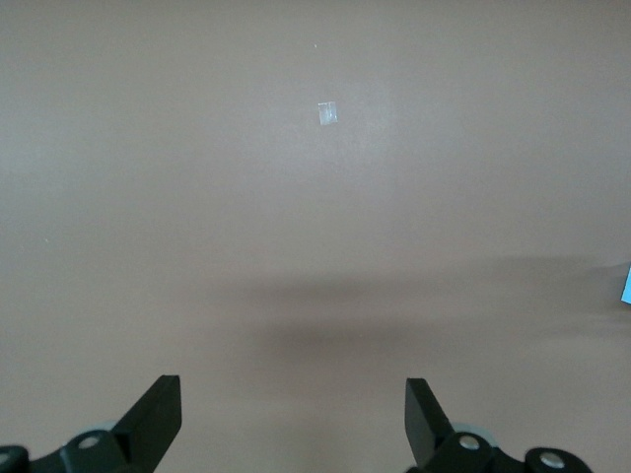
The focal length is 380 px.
Which sits closer to the camera, pixel x=232, y=368 or pixel x=521, y=27, in this frame? Use a full sentence.

Comparing pixel x=232, y=368 with pixel x=521, y=27, the nearer to the camera is pixel x=521, y=27.

How far back from the lens is pixel x=431, y=358 in mm? Use a full sentence.

From where the picture was taken, pixel x=431, y=358 is about 578 mm away.

distance from camera to pixel x=263, y=359 in mm? Use a full sentence.

As far as I can tell, pixel x=263, y=359 is 595 mm from the camera.

Please tell me the depth of pixel x=528, y=91 as seen from the camera. In mm, please. Tell me briefly.

The depth at pixel x=528, y=91 is 520 mm.

